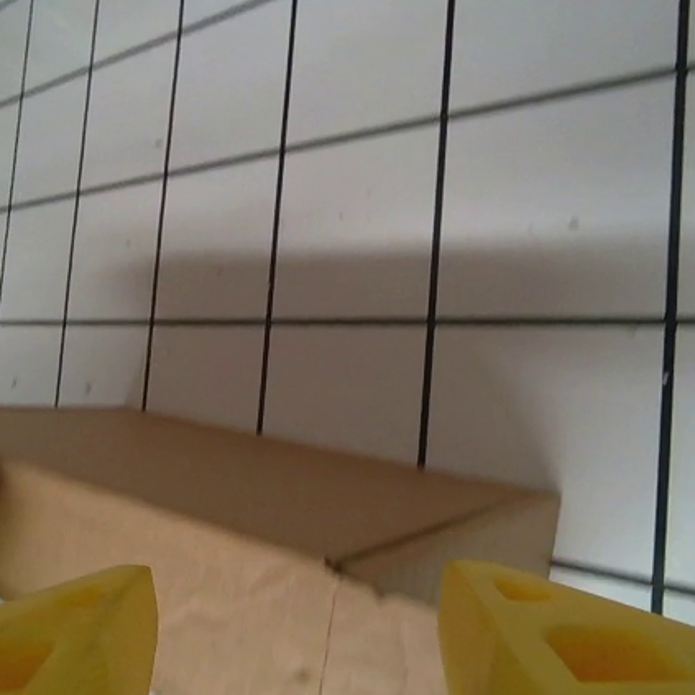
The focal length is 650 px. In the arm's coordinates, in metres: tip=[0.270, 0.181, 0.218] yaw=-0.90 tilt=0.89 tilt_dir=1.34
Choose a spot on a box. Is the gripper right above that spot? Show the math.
Box: pixel (252, 506)
Going straight down, the gripper lands at: (614, 516)
Gap right in the image ≈ -0.074 m
Gap up in the image ≈ 0.009 m
Image right, in the arm's axes = (cos(yaw), sin(yaw)) = (cos(-0.90), sin(-0.90)) = (0.622, -0.783)
Image up, in the arm's axes = (-sin(yaw), cos(yaw)) = (0.783, 0.622)
Move = gap right * image right + gap up * image up = -0.074 * (0.622, -0.783) + 0.009 * (0.783, 0.622) = (-0.039, 0.064) m
Goal = tip + move = (0.270, 0.181) + (-0.039, 0.064) = (0.231, 0.245) m
Distance to move = sqrt((-0.039)^2 + 0.064^2) = 0.075 m
Lined up (within 0.02 m)? 0.075 >= 0.02, so no
